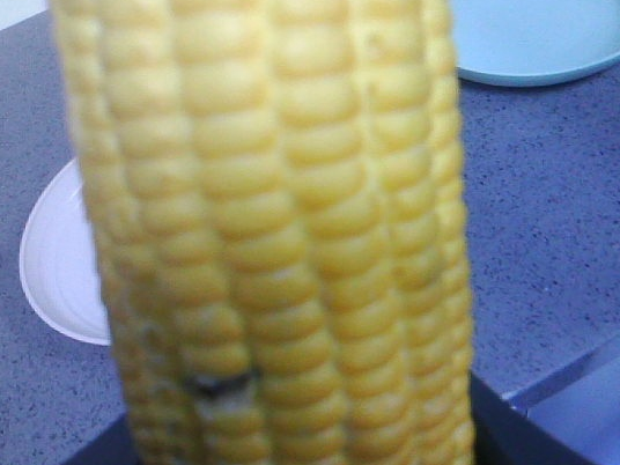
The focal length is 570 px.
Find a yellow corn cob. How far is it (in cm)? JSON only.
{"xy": [266, 139], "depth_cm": 5.9}
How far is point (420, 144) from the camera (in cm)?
6.4
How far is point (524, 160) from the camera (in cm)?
37.2
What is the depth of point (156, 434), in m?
0.073
